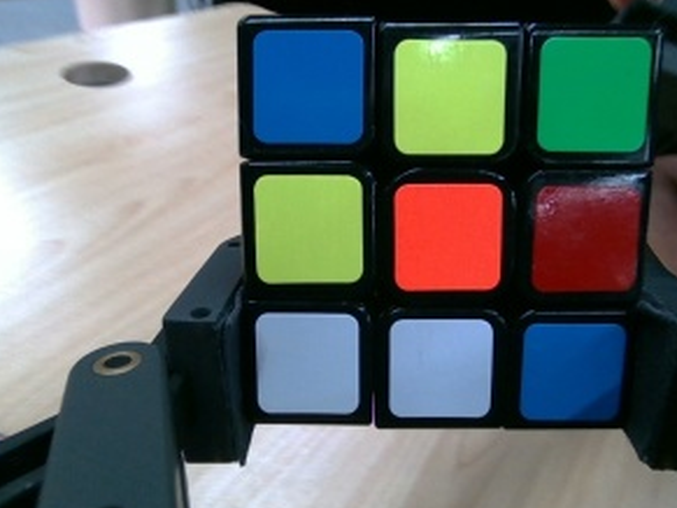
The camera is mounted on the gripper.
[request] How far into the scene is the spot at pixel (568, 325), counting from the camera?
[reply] 7.1 centimetres.
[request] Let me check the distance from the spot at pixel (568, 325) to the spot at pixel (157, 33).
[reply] 52.4 centimetres.
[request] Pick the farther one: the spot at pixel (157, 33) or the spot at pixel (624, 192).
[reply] The spot at pixel (157, 33).
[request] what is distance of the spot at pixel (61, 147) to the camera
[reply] 33.4 centimetres.
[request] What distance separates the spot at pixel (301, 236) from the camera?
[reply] 7.4 centimetres.
